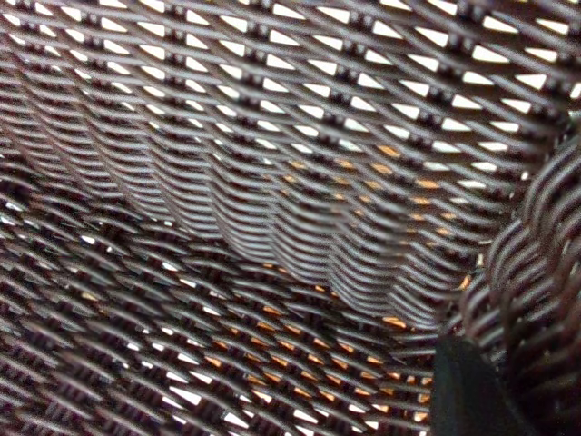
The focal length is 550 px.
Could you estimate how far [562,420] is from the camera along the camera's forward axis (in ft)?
0.370

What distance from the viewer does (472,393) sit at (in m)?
0.097

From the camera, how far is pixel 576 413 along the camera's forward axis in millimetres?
104
